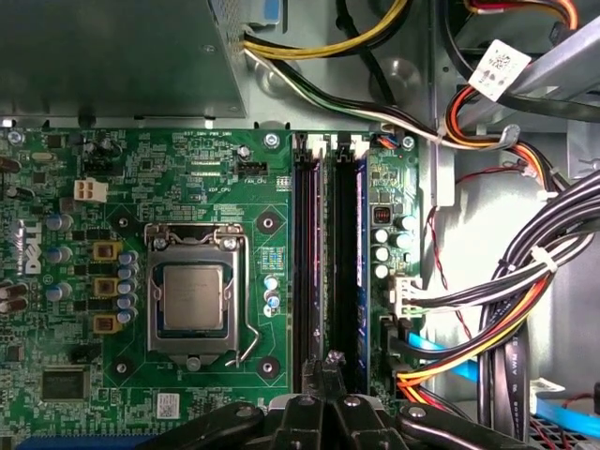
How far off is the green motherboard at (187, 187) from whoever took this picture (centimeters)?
19.4cm

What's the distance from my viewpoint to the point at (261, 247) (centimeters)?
19.4cm

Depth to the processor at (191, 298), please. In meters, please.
0.187m

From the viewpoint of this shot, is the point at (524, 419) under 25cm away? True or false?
True

